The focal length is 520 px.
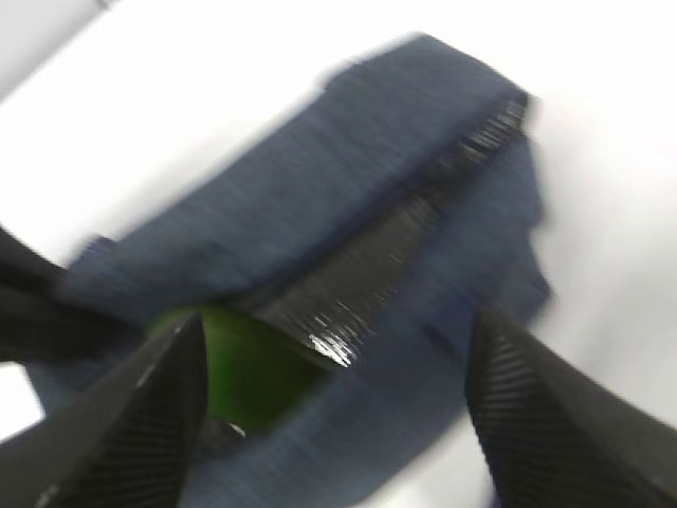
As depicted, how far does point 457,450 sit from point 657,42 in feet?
1.049

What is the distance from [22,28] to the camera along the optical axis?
0.653m

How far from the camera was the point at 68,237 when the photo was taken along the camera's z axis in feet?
1.635

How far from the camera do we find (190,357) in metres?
0.107

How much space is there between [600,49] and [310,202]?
1.051 feet

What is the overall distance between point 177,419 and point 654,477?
0.259 ft

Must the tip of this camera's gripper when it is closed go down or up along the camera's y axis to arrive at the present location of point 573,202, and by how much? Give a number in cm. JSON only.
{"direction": "up", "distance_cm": 4.7}

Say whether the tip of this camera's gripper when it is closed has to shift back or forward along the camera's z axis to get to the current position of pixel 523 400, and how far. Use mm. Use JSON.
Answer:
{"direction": "back", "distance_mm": 30}

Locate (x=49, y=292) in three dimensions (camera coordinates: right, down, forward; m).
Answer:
(-0.111, 0.022, 0.200)

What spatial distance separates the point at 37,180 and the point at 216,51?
0.760ft

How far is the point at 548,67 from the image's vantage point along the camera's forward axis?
40.1cm

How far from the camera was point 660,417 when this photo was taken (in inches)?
11.33

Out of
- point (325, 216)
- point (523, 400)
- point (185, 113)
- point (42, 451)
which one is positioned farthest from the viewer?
point (185, 113)

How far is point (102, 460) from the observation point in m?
0.069

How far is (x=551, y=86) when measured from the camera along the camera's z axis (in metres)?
0.394

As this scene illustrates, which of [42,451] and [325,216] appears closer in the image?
[42,451]

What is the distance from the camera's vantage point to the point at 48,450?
0.221 feet

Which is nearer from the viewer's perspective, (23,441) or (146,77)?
(23,441)

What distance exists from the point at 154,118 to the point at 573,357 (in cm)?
43.6

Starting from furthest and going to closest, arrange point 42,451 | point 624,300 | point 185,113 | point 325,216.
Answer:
point 185,113, point 624,300, point 325,216, point 42,451

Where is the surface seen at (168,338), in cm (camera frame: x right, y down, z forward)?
(-3.3, 2.0, 10.0)

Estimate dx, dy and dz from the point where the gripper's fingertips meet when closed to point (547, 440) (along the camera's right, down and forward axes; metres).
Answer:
(0.033, 0.007, -0.039)

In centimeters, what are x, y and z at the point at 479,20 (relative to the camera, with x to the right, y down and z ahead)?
(11.7, -18.0, 44.0)

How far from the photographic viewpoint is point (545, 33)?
0.414 m

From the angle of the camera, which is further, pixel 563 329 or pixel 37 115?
pixel 37 115

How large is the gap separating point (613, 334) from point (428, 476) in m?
0.137

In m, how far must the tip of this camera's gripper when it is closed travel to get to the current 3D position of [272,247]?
0.069
